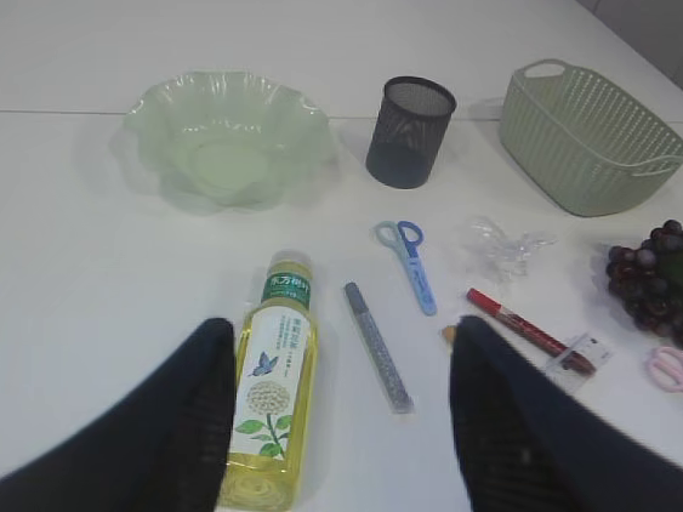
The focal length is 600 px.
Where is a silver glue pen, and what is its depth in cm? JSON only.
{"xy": [377, 346], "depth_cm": 51.4}
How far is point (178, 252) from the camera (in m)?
0.56
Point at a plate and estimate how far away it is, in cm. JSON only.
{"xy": [231, 148], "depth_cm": 68.9}
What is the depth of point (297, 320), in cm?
45.7
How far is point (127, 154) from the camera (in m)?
0.66
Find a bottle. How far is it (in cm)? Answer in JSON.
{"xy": [268, 396], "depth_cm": 40.4}
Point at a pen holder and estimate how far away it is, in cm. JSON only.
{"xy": [410, 148], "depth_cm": 66.3}
